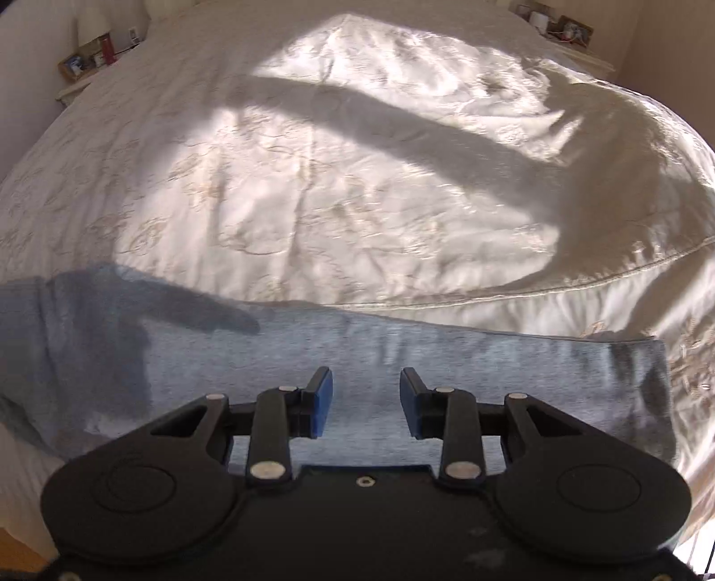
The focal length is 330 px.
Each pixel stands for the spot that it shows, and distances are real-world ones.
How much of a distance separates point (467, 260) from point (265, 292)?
0.193m

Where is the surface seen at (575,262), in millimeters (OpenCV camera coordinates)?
(223, -36, 307)

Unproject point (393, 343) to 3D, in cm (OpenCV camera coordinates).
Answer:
(2.0, 3.8, 26.1)

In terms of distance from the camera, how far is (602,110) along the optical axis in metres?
0.430

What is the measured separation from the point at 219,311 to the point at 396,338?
0.151 meters

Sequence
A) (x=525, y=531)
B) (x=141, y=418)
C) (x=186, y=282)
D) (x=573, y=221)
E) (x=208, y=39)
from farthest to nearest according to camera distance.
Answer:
(x=208, y=39) > (x=573, y=221) > (x=186, y=282) > (x=141, y=418) > (x=525, y=531)

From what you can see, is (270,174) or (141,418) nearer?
(141,418)

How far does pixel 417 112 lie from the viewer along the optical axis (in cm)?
43.9

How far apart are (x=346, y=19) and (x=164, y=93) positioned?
0.561 m

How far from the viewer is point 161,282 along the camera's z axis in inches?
10.80

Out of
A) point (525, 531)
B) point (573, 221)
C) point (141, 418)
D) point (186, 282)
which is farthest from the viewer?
point (573, 221)

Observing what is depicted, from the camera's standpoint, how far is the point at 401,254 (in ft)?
1.028

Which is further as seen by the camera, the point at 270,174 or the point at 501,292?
the point at 270,174

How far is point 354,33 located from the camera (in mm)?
646

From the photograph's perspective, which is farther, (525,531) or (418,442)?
(418,442)

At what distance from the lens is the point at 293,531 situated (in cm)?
4.2

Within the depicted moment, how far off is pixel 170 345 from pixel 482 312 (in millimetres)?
272

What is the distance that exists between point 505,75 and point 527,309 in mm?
565

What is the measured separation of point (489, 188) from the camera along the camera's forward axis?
365 millimetres

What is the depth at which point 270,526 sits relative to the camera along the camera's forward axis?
42 mm

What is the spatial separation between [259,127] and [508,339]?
416 mm

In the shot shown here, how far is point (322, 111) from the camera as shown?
1.413ft

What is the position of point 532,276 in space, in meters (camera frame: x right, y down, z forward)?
(0.164, -0.019, 0.304)
